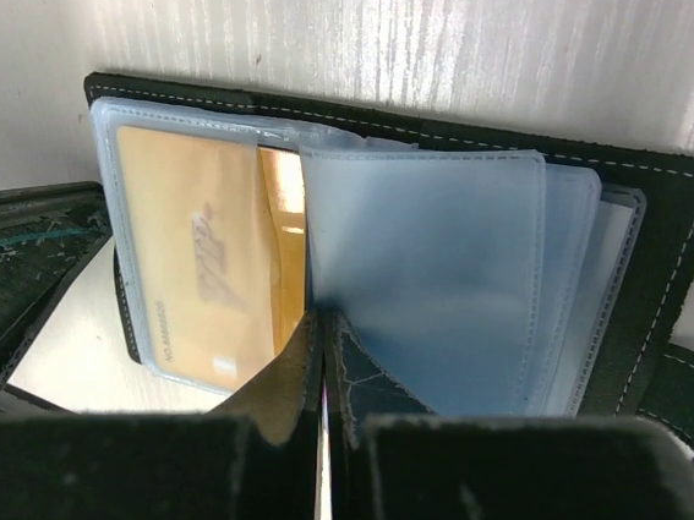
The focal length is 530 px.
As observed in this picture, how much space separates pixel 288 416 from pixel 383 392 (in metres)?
0.02

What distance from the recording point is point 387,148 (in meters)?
0.12

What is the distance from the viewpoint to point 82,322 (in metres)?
0.22

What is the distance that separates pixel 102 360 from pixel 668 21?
0.735ft

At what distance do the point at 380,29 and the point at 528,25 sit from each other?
0.098ft

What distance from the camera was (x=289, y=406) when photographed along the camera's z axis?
0.264 ft

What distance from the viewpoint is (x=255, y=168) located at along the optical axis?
0.427 ft

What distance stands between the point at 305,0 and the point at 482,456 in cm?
10.9

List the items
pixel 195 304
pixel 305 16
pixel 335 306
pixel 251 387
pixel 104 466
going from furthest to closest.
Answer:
pixel 195 304, pixel 335 306, pixel 305 16, pixel 251 387, pixel 104 466

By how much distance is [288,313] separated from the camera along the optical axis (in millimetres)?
147

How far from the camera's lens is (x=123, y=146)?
140 millimetres

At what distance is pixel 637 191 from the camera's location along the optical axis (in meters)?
0.10

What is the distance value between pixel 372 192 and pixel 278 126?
28mm

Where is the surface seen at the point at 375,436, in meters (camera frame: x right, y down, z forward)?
(0.002, 0.011, 0.034)

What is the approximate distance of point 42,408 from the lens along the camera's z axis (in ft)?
0.90

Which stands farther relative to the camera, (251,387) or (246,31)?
(246,31)

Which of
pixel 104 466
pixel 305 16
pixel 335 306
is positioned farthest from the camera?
pixel 335 306

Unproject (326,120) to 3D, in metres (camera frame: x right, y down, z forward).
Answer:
(-0.005, -0.033, 0.124)

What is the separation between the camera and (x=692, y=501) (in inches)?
1.25

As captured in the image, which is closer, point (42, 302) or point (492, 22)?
point (492, 22)

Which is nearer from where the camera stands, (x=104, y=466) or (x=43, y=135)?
(x=104, y=466)

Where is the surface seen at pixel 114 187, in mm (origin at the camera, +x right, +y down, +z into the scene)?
(-66, -21, 148)

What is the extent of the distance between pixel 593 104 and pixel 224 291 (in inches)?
4.08
